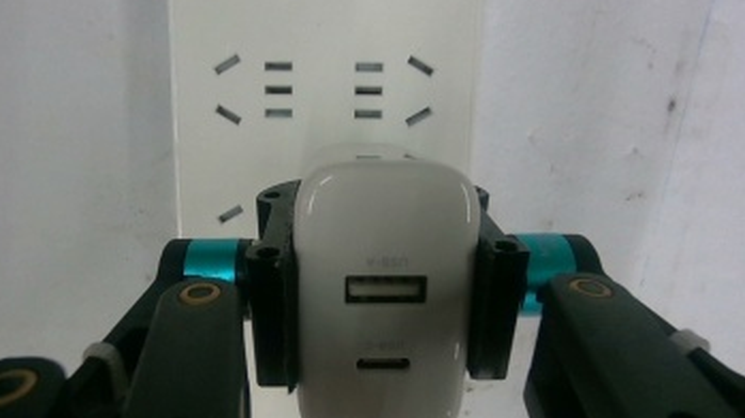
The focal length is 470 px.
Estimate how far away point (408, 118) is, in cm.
13.1
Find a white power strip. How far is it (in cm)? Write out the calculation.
Location: (312, 69)
Edge pixels: (176, 113), (472, 113)
Apparent size = 472 - 176 = 296 px
Real size ≈ 8.4 cm
Distance from the camera = focal length × real size / apparent size = 470 × 8.4 / 296 = 13.3 cm
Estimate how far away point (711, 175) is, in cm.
16.1
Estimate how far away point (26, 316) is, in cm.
17.3
